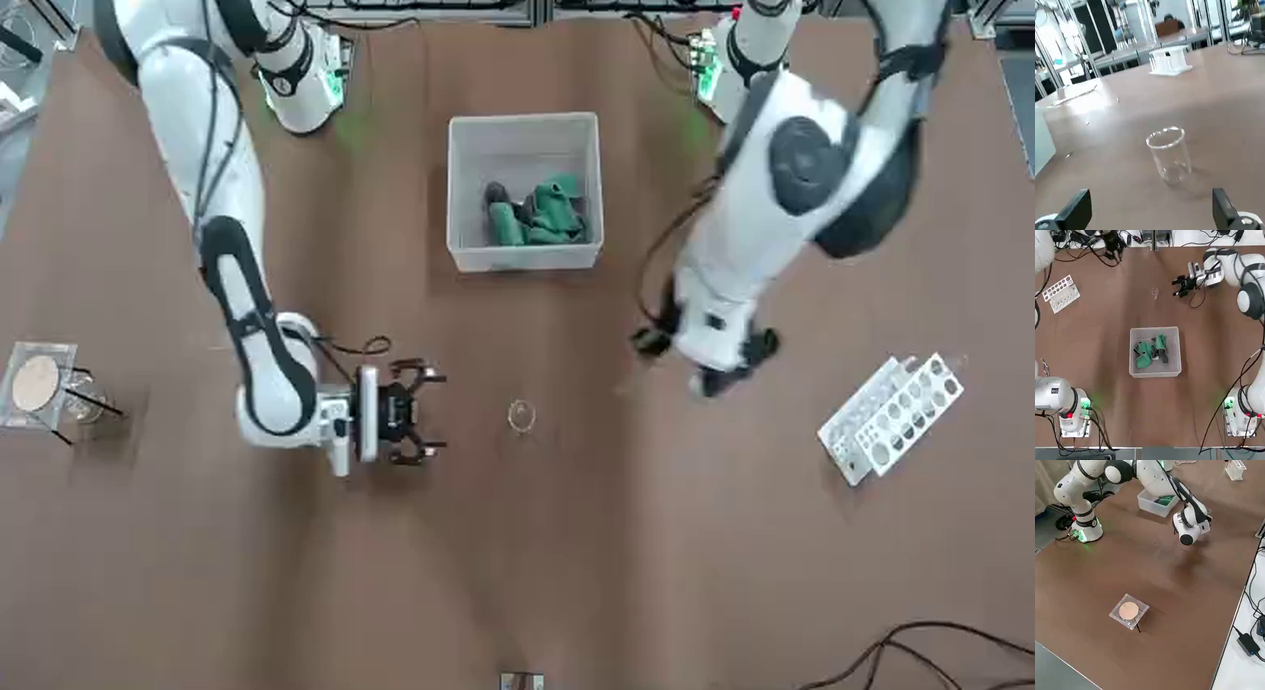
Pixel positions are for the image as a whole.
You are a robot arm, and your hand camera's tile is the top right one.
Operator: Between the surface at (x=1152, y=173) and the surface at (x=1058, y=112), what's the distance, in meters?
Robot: 0.651 meters
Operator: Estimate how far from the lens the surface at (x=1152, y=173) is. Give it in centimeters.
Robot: 30.2 centimeters
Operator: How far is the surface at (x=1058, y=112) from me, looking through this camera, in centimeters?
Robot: 83.5 centimeters
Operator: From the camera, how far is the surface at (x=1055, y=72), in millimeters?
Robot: 1470 millimeters
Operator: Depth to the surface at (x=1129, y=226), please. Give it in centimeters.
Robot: 22.4 centimeters
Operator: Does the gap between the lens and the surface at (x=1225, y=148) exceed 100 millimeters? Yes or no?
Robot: Yes
